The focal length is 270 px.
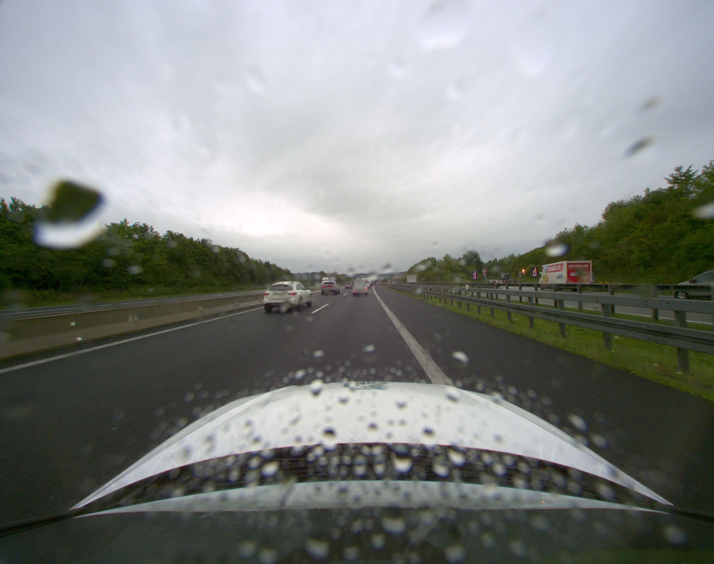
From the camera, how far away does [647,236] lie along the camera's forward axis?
109 feet

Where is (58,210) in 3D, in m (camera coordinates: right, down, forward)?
(-37.40, -8.56, 32.97)

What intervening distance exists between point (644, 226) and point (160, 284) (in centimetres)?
7017

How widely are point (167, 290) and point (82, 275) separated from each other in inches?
543

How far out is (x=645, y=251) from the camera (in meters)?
30.4

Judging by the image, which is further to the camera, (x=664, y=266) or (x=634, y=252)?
(x=634, y=252)

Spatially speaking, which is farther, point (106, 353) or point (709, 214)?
point (709, 214)

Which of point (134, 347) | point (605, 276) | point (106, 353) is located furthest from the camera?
point (605, 276)

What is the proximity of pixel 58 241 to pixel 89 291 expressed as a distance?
6.61m

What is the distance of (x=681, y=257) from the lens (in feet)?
84.7

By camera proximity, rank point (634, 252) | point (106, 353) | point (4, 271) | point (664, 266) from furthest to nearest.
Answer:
point (634, 252) → point (664, 266) → point (4, 271) → point (106, 353)

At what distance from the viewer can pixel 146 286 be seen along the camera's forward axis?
41.5 metres

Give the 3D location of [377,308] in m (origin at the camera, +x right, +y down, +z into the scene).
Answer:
(0.93, 1.61, 15.69)

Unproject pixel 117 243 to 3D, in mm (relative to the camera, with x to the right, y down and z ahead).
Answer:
(-33247, -4968, 36266)

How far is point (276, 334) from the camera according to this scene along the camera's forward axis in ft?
26.4

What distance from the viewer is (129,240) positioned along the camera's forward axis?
39.7 metres

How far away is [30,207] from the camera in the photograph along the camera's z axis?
2993cm

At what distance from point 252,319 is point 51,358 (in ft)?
20.2

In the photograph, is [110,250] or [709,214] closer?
[709,214]

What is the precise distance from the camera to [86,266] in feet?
107

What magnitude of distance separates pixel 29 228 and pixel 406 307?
41.2 meters

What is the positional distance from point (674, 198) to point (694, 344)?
2014 inches

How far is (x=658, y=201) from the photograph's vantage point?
40.0m
